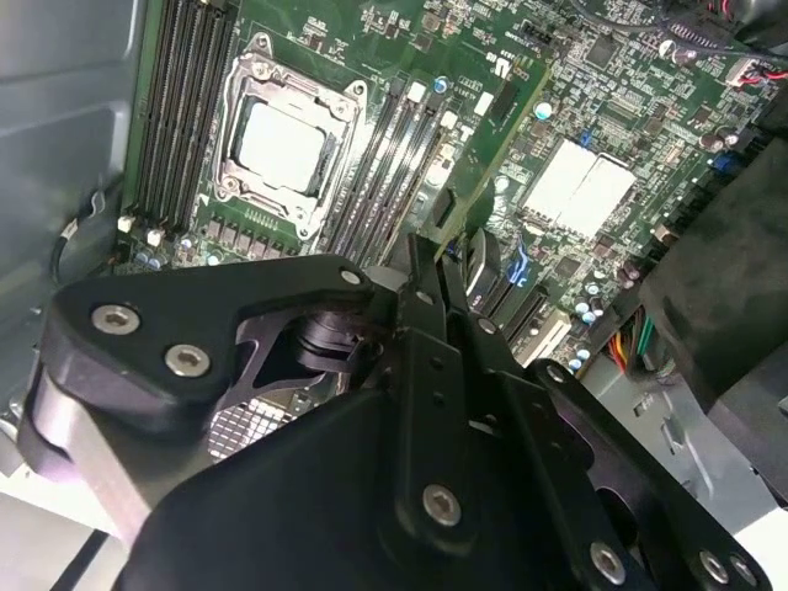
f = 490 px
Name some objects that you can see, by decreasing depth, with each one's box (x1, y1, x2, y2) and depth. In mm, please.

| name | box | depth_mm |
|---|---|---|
| black memory slot | [335, 101, 415, 261] | 306 |
| black memory slot | [502, 284, 548, 345] | 298 |
| black memory slot | [351, 110, 436, 265] | 294 |
| black memory slot | [137, 1, 185, 220] | 285 |
| silver CPU socket | [214, 33, 368, 241] | 273 |
| black memory slot | [175, 14, 234, 231] | 266 |
| black memory slot | [328, 86, 401, 252] | 260 |
| black plastic cover | [640, 139, 788, 410] | 207 |

